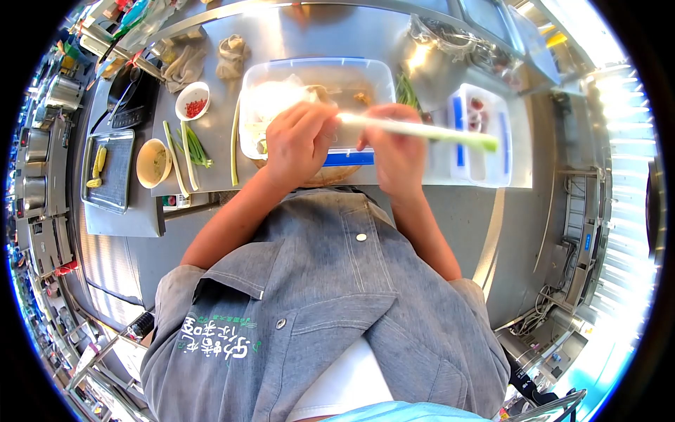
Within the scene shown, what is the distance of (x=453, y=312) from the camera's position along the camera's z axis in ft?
0.706

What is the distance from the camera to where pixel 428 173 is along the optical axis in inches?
32.42

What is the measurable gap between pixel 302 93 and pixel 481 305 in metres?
0.595

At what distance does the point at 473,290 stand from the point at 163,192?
98.7 centimetres

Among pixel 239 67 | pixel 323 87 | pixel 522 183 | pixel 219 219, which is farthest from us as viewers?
pixel 522 183

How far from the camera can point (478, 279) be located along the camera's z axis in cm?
161.7

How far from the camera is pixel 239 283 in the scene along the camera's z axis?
0.670ft

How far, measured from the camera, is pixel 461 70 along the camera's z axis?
2.270 feet

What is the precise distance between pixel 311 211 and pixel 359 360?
23.0cm

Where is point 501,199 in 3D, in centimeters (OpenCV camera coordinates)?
(156.0, -11.0, 158.4)

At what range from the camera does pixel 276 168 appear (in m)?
0.276

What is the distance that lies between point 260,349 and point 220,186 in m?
0.637

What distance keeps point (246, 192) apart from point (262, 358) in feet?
0.745

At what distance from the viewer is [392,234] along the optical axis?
0.325 metres

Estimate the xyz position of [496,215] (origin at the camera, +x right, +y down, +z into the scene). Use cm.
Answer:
(149.9, 3.8, 160.0)

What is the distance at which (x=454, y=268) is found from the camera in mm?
357

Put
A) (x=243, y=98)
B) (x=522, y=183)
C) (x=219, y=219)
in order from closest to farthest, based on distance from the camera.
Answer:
1. (x=219, y=219)
2. (x=243, y=98)
3. (x=522, y=183)

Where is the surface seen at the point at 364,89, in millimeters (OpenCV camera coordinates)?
(88, -361, 568)

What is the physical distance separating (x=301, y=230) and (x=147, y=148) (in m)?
0.751

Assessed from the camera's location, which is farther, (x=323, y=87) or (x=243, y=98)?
(x=323, y=87)

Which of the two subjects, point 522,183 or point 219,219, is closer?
point 219,219

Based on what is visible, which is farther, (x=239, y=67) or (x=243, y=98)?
(x=239, y=67)

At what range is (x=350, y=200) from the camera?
34.0 cm
